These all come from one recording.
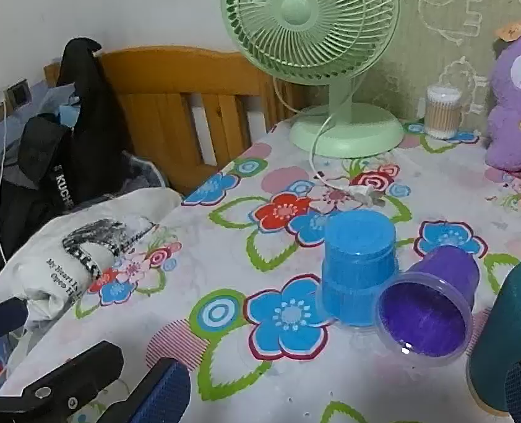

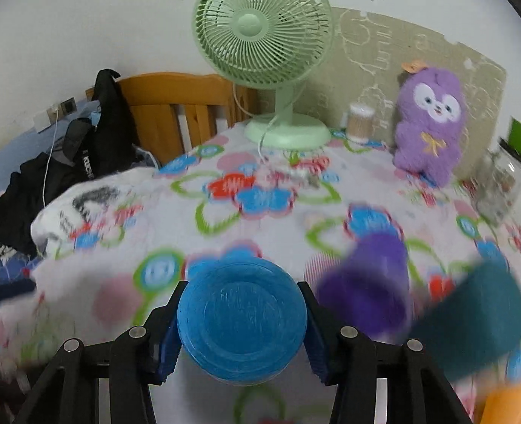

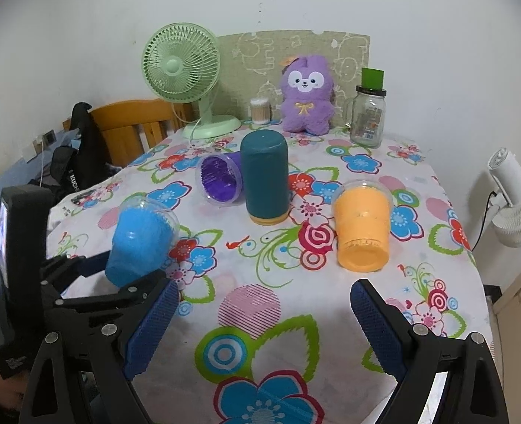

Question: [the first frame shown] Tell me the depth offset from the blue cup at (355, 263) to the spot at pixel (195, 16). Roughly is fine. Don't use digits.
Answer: four hundred sixty-one millimetres

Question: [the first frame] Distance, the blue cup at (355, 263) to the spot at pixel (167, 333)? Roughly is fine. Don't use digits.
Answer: one hundred eighty-two millimetres

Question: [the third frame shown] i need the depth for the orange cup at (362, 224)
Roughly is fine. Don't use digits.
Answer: two hundred seven millimetres

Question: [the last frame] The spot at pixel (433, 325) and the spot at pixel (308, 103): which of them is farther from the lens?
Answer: the spot at pixel (308, 103)

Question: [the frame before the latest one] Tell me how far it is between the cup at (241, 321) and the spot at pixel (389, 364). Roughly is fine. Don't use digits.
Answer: sixty-one millimetres

